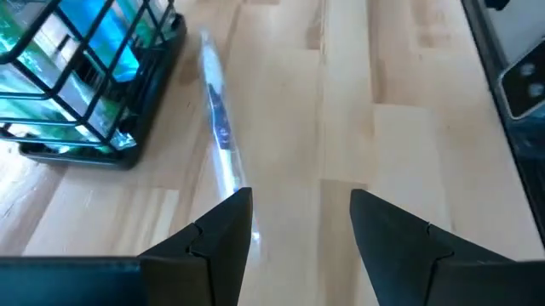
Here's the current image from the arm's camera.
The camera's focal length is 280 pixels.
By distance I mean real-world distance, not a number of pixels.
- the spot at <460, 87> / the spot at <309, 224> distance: 17.5 cm
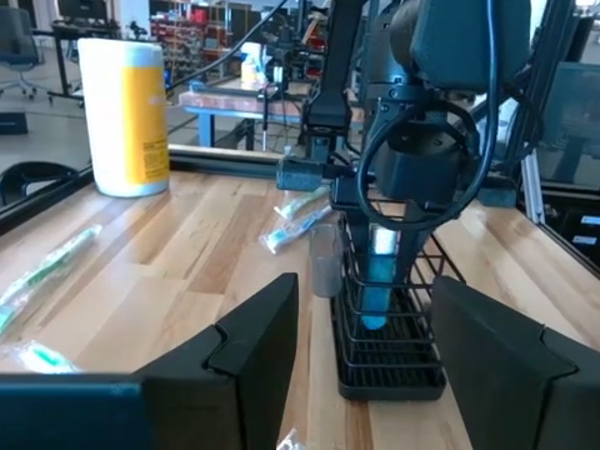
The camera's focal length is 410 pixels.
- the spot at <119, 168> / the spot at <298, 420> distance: 50.1 cm
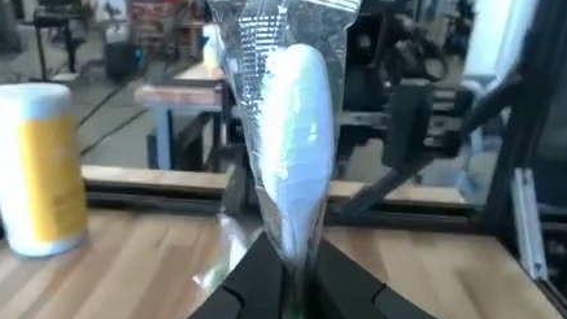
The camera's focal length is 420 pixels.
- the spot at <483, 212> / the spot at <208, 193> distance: 46.9 cm
